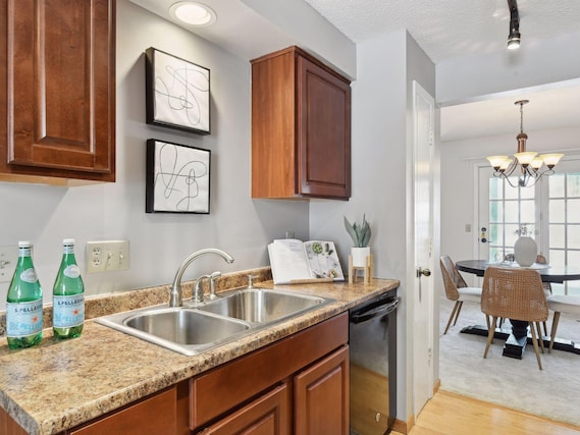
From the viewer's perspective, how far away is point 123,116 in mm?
1478

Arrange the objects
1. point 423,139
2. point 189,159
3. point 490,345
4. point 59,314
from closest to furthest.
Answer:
point 59,314 < point 189,159 < point 423,139 < point 490,345

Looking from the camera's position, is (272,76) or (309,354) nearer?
(309,354)

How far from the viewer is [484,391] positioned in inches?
104

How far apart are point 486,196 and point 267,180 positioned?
4.35m

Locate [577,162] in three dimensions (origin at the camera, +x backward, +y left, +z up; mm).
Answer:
(-4628, -3557, 682)

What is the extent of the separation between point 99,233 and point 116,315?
1.03 ft

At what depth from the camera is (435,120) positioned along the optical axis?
8.82ft

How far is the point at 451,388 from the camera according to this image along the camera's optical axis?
2683mm

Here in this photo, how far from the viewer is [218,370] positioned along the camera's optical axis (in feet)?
3.39

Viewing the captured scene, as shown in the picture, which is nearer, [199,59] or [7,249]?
[7,249]

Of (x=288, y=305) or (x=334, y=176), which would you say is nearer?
(x=288, y=305)

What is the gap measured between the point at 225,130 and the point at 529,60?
1946 millimetres

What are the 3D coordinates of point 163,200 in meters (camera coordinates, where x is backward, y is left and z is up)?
(-1.59, 0.55, 0.07)

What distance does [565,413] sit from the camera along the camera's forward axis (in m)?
2.37

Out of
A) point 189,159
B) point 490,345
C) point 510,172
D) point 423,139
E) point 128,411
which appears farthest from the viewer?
point 510,172

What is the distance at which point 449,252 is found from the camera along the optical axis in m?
5.55

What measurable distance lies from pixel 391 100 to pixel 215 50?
1.05 meters

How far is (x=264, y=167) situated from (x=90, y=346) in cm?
125

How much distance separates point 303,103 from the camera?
6.42 feet

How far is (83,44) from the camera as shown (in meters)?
1.08

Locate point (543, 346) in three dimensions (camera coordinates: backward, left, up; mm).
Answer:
(-3484, -2367, -1207)

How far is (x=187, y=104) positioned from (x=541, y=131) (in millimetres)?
4935
